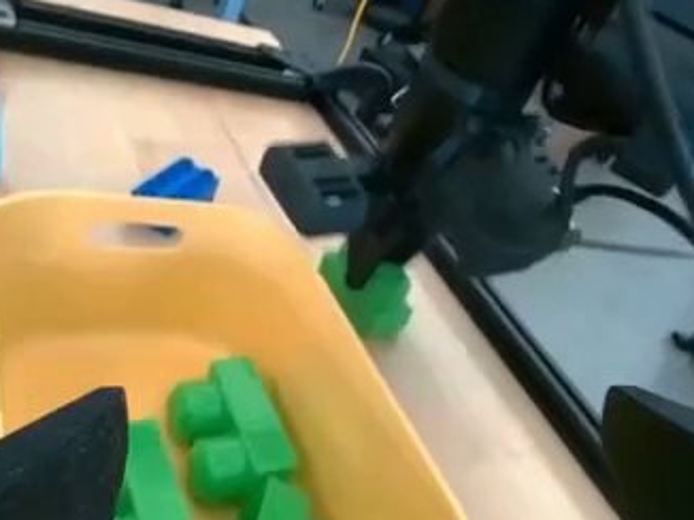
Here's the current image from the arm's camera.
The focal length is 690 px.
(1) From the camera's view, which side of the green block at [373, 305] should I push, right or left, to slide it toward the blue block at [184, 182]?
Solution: right
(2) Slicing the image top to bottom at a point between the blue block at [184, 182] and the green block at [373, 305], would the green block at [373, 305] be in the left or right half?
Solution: right
